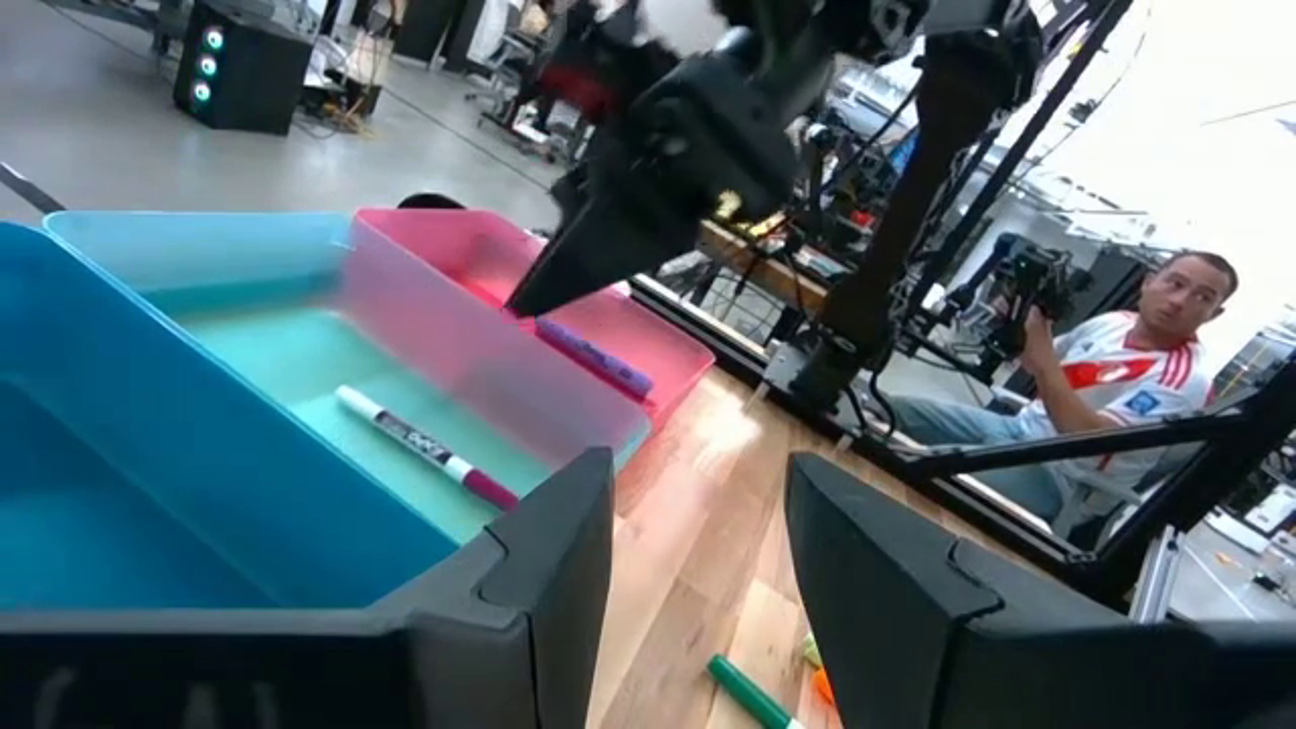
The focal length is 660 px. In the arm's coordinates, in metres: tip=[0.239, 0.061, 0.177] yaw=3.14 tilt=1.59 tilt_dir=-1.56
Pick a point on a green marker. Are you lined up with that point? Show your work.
Green marker: at (754, 699)
Where the gripper would land, going straight down: below the picture
Gap right in the picture ≈ 0.129 m
Gap up in the picture ≈ 0.154 m
Picture right, in the arm's axes = (cos(yaw), sin(yaw)) = (cos(3.14), sin(3.14)) = (-1.000, 0.002)
Picture up, in the arm's axes = (-sin(yaw), cos(yaw)) = (-0.002, -1.000)
Move = gap right × picture right + gap up × picture up = 0.129 × (-1.000, 0.002) + 0.154 × (-0.002, -1.000) = (-0.129, -0.154) m
Goal = tip + move = (0.239, 0.061) + (-0.129, -0.154) = (0.110, -0.093) m
Length of the move = √((-0.129)² + (-0.154)²) = 0.201 m
Lined up (within 0.02 m)? 0.201 ≥ 0.02, so no
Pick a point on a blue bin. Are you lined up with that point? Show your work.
Blue bin: at (183, 505)
Where the gripper would land, going straight down: below the picture
Gap right in the picture ≈ -0.138 m
Gap up in the picture ≈ 0.131 m
Picture right, in the arm's axes = (cos(yaw), sin(yaw)) = (cos(3.14), sin(3.14)) = (-1.000, 0.002)
Picture up, in the arm's axes = (-sin(yaw), cos(yaw)) = (-0.002, -1.000)
Move = gap right × picture right + gap up × picture up = -0.138 × (-1.000, 0.002) + 0.131 × (-0.002, -1.000) = (0.138, -0.131) m
Goal = tip + move = (0.239, 0.061) + (0.138, -0.131) = (0.377, -0.070) m
Length of the move = √(0.138² + (-0.131)²) = 0.190 m
Lined up (within 0.02 m)? 0.190 ≥ 0.02, so no
